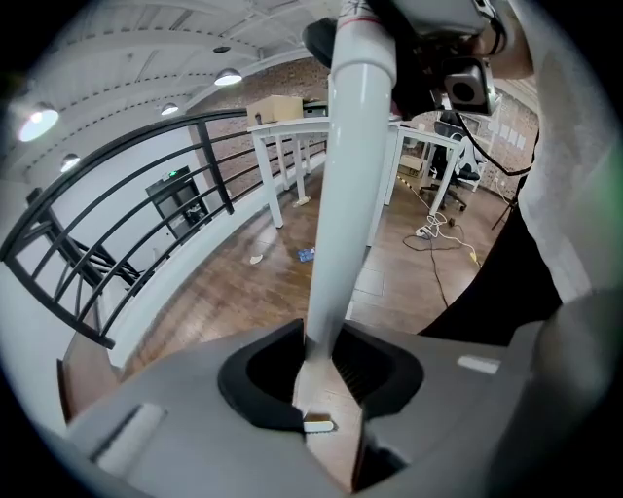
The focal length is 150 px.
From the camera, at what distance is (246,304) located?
746 millimetres

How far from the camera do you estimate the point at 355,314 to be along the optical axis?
693 mm

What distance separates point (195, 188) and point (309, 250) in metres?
7.11

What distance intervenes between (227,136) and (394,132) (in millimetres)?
1267

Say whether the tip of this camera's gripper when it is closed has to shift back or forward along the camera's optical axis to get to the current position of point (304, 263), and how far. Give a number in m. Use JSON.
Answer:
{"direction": "forward", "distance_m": 0.842}

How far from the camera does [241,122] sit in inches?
130.47

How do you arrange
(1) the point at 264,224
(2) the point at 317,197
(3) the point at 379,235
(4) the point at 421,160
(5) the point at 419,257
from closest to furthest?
(5) the point at 419,257, (3) the point at 379,235, (1) the point at 264,224, (2) the point at 317,197, (4) the point at 421,160

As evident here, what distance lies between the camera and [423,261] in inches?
35.75

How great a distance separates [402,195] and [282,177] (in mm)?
1530

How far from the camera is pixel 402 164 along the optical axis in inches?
89.13

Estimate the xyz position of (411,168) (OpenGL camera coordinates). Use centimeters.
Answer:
(174.3, 140.3, -221.3)

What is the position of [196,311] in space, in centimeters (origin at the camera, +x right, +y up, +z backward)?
(-71.5, -39.7, -70.5)

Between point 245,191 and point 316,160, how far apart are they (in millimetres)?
1918

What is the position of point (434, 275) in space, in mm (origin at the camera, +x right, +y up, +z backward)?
(793, -197, -812)

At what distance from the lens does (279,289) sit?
81.7 centimetres

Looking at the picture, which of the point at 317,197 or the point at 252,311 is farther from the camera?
the point at 317,197

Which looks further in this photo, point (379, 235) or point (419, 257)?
point (379, 235)

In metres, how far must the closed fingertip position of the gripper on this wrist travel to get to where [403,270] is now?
0.95

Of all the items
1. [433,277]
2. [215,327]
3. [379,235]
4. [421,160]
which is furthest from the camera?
[421,160]

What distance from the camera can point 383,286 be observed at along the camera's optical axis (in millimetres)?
796

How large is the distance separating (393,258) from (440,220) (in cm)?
89.5

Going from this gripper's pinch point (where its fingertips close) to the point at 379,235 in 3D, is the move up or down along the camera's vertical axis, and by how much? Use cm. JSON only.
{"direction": "up", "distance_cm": 13.5}

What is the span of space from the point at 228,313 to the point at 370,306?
77.2 cm

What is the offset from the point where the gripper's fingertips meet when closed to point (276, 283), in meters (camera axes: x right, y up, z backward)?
(-0.233, -0.170, -0.737)

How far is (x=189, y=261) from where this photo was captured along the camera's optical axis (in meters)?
0.92

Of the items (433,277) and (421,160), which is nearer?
(433,277)

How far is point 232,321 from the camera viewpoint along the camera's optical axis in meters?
0.68
